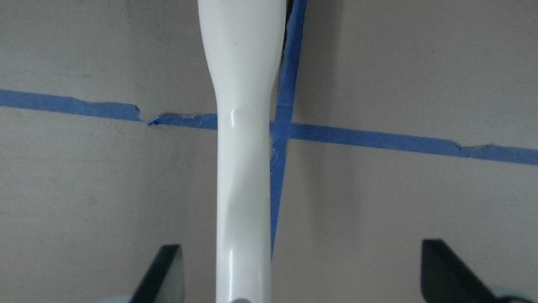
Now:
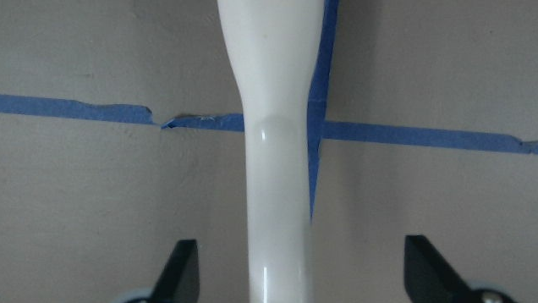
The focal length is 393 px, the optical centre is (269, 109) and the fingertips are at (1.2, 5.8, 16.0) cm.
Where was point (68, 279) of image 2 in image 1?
[54, 263]
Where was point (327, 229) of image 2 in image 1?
[292, 223]
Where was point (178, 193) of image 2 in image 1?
[160, 184]
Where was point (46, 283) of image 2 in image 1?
[33, 267]
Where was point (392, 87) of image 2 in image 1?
[349, 95]
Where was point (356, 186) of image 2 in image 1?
[318, 183]
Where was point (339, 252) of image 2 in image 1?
[303, 245]
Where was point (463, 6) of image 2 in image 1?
[409, 28]
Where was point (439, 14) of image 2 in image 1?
[389, 34]
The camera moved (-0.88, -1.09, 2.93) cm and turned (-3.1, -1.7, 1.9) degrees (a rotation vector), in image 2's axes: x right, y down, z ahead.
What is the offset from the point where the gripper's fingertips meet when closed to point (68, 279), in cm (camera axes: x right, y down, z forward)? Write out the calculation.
Match in image 1: (54, 263)
Lens distortion: small
With the camera's turn undone = (54, 263) rotated by (3.1, 1.7, -1.9) degrees = (78, 243)
Parallax in y = 243 - 279 = -36 px
Pixels from centre = 243 - 109 = 134 px
Depth = (focal length × move down - pixels from centre × move ahead) / parallax = (393 × (-1.09) - 134 × 2.93) / (-36) = (-428.37 - 392.62) / (-36) = -820.99 / (-36) = 22.8 cm
Right of the camera = (x - centre x) × depth / focal length = (68 - 269) × 22.8 / 393 = -11.7 cm
Down from the camera = (y - centre y) × depth / focal length = (279 - 109) × 22.8 / 393 = 9.9 cm
Offset = (right, down, depth) - fingertips = (-11.7, 9.9, 22.8) - (1.2, 5.8, 16.0) = (-12.9, 4.1, 6.8) cm
Between the fingers? no
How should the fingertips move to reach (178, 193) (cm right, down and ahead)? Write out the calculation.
Match in image 1: (160, 184)
Lens distortion: small
With the camera's turn undone = (160, 184) rotated by (3.1, 1.7, -1.9) degrees = (176, 165)
Parallax in y = 165 - 193 = -28 px
Pixels from centre = 165 - 109 = 56 px
Depth = (focal length × move down - pixels from centre × move ahead) / parallax = (393 × (-1.09) - 56 × 2.93) / (-28) = (-428.37 - 164.08) / (-28) = -592.45 / (-28) = 21.2 cm
Right of the camera = (x - centre x) × depth / focal length = (178 - 269) × 21.2 / 393 = -4.9 cm
Down from the camera = (y - centre y) × depth / focal length = (193 - 109) × 21.2 / 393 = 4.5 cm
Offset = (right, down, depth) - fingertips = (-4.9, 4.5, 21.2) - (1.2, 5.8, 16.0) = (-6.1, -1.3, 5.2) cm
Between the fingers? no
